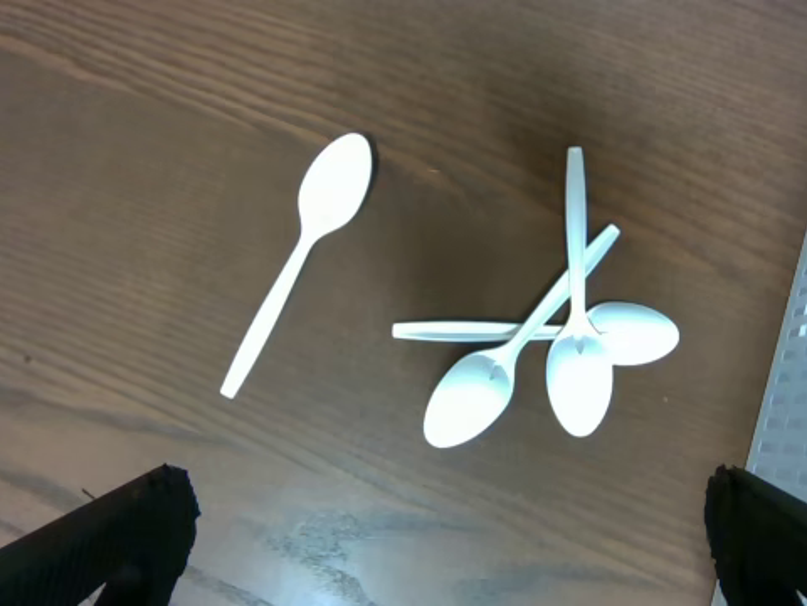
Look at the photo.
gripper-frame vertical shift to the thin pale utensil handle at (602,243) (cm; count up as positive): -4
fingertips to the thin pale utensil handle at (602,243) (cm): 26
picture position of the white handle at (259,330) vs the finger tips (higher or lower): higher
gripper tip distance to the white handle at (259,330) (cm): 25
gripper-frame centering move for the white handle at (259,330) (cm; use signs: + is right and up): -11, -8
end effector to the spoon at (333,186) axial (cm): 25
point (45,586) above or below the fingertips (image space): below
